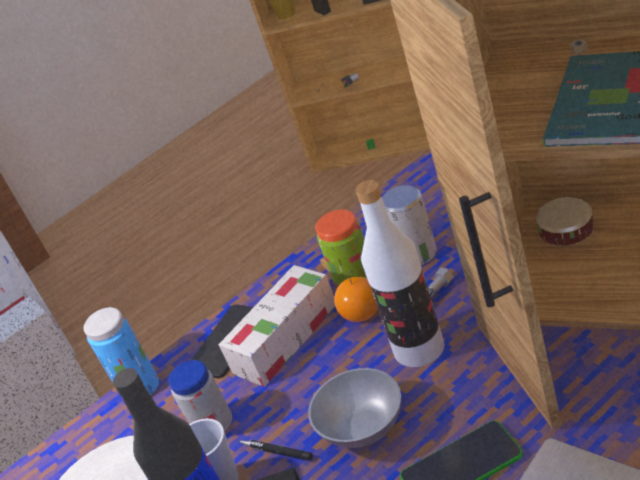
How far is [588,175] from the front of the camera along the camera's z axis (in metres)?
1.59

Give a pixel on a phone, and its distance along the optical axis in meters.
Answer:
(469, 456), 1.309 meters

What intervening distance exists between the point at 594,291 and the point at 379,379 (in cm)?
33.8

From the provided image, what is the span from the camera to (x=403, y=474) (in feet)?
4.32

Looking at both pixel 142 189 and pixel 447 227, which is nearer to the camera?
pixel 447 227

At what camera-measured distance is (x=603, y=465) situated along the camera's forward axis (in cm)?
123.6

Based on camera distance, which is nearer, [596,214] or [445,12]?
[445,12]

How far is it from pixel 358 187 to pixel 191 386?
365mm

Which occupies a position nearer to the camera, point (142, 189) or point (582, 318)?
point (582, 318)

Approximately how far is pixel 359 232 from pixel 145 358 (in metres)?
0.38

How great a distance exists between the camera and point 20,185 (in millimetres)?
3813

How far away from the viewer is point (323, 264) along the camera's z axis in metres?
1.70

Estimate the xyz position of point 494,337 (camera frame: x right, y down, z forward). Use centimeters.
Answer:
(24.3, 13.6, 141.5)

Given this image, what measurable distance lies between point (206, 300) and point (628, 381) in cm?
210.5

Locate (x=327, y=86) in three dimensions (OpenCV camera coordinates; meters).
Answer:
(0.026, -0.533, 3.536)

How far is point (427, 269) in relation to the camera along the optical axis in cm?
162.8

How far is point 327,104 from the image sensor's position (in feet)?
12.08

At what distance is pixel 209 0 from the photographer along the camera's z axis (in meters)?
4.09
